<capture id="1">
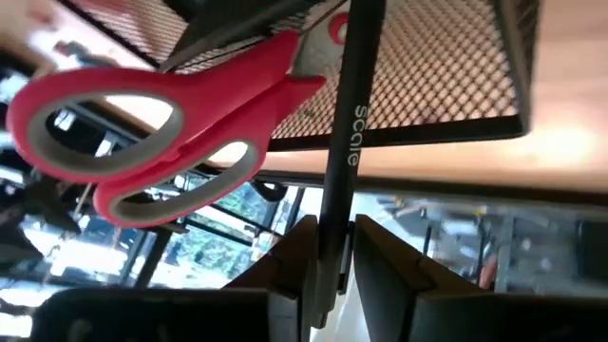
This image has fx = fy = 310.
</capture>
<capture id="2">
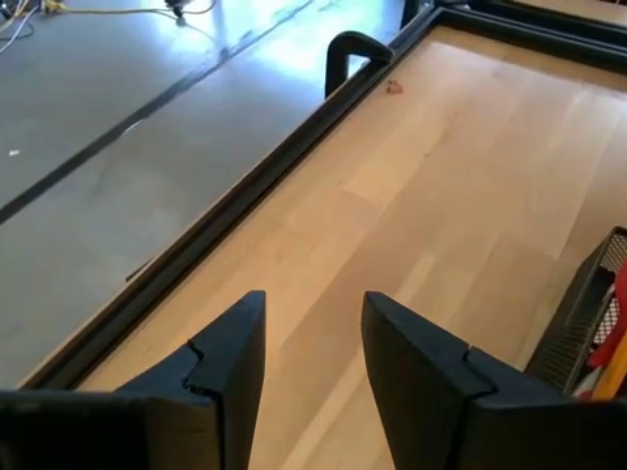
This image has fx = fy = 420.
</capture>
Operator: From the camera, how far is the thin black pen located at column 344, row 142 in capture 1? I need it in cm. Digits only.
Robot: 9.3
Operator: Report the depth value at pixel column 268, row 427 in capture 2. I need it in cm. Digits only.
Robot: 27.4
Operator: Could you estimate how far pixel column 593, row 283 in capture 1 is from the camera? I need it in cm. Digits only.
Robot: 203.8
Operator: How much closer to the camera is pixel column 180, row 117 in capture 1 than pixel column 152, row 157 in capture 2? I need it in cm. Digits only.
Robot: 158.3
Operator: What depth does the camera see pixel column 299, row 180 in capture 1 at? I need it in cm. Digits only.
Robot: 50.8
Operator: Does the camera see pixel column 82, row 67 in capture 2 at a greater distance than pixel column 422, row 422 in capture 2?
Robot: yes
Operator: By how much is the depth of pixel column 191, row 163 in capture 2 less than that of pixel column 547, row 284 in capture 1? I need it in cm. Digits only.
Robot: 76.5
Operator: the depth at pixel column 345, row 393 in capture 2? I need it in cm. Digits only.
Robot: 29.0
